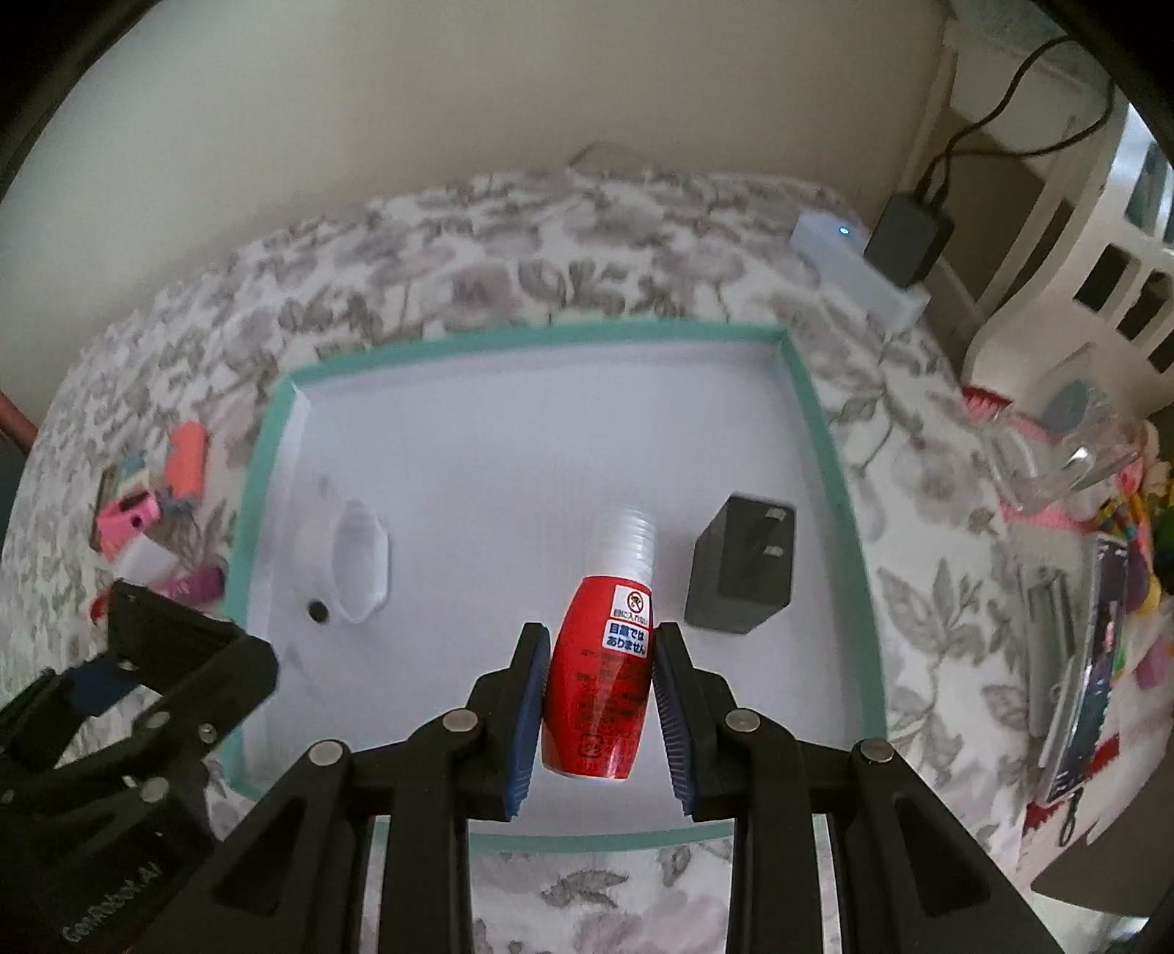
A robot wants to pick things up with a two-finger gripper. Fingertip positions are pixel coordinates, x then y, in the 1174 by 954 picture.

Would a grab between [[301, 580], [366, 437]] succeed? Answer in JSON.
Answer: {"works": false, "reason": "slips"}

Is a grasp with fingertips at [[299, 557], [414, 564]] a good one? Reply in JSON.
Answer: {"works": true}

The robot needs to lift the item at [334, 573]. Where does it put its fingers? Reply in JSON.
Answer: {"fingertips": [[329, 651], [377, 488]]}

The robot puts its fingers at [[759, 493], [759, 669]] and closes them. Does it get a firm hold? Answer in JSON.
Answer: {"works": true}

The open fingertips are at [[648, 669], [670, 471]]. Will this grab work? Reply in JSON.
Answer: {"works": false, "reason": "misses"}

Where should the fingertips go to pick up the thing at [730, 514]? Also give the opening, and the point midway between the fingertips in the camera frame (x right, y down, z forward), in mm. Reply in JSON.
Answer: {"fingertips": [[708, 668], [752, 489]], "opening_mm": 76, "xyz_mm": [54, 22, 169]}

